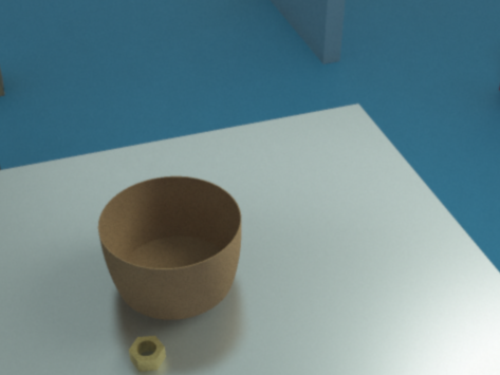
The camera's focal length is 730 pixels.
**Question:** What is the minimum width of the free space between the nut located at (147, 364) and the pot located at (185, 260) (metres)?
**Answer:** about 0.04 m

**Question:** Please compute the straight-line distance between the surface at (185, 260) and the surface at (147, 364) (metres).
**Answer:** about 0.20 m

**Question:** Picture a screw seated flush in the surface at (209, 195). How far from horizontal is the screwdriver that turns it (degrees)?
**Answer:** about 2°

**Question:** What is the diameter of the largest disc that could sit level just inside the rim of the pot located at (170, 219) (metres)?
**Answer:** about 0.18 m

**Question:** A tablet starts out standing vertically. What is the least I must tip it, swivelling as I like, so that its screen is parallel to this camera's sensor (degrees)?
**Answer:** about 38°

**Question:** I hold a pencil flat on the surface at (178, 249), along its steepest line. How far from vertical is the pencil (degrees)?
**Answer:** about 90°

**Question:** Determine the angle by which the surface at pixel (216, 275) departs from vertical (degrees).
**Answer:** about 3°

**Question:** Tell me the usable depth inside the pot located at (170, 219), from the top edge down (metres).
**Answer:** about 0.10 m

